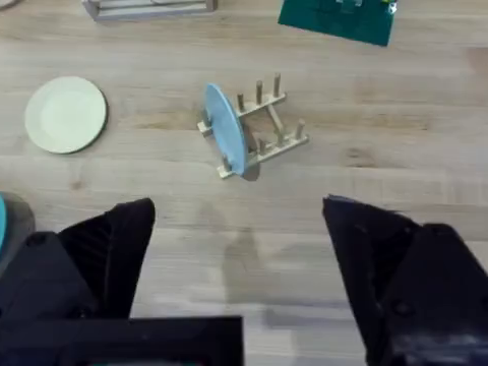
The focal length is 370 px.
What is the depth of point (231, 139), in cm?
44.5
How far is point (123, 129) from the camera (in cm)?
52.1
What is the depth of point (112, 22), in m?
0.562
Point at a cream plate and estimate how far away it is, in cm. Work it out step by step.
Location: (65, 108)
Edge pixels: (25, 114), (105, 114)
Span in the image = 105 − 25 = 80 px
Real span ≈ 11.6 cm
Depth = focal length × real span / span in the image = 370 × 11.6 / 80 = 53.6 cm
